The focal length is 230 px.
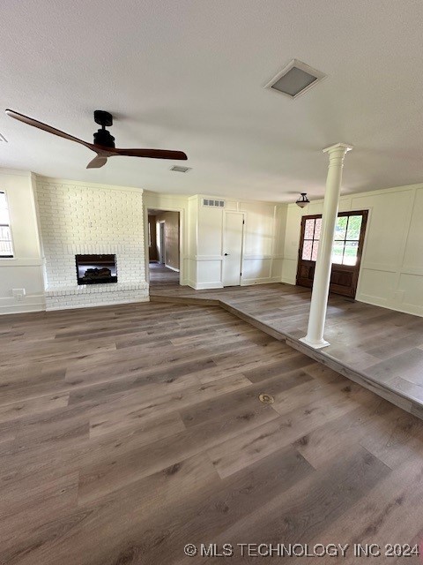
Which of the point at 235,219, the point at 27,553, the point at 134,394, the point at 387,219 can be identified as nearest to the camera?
the point at 27,553

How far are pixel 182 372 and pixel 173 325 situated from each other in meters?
1.41

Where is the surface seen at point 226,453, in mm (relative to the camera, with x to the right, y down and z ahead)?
(104, 1221, 1611)

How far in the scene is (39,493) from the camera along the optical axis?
4.35 ft

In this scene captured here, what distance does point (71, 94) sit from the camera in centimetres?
177

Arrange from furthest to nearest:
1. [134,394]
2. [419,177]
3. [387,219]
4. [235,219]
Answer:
[235,219] > [387,219] > [419,177] > [134,394]

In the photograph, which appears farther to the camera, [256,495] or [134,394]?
[134,394]

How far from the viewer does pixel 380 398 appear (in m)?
2.23

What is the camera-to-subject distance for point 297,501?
4.33 feet

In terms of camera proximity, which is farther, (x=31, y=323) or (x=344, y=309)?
(x=344, y=309)

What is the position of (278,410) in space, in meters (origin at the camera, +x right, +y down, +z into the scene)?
(0.60, 1.15, 2.03)

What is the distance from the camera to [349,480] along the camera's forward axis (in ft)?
4.74

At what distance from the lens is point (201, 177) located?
4.03 meters

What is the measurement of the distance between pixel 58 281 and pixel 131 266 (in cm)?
152

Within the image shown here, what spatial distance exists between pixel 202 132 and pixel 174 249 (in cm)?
629

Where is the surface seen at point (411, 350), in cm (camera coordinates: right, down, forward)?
(264, 89, 296)

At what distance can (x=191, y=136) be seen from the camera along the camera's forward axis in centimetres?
245

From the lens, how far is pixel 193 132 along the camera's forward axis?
237 centimetres

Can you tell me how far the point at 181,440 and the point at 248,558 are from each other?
75cm

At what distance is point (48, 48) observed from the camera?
135 cm

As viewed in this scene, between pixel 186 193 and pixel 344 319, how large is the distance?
4414mm

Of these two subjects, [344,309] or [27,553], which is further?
[344,309]

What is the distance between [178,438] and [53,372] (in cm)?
170
